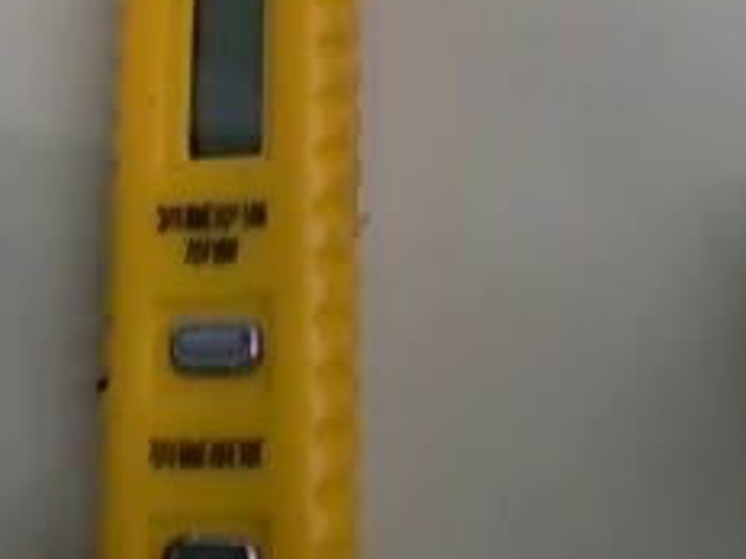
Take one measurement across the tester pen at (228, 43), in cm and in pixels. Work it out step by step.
Physical size: about 1.8 cm
Edge pixels: (123, 43), (355, 43)
Size in the image = 355 - 123 = 232 px
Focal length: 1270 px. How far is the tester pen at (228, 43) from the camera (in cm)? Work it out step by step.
Distance from the camera = focal length * physical size / size in the image = 1270 * 1.8 / 232 = 9.9 cm
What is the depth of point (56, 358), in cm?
9.9
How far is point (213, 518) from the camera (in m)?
0.087
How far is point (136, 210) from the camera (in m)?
0.094
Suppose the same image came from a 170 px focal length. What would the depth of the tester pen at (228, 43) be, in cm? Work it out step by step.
Distance from the camera = focal length * physical size / size in the image = 170 * 1.8 / 232 = 1.3 cm
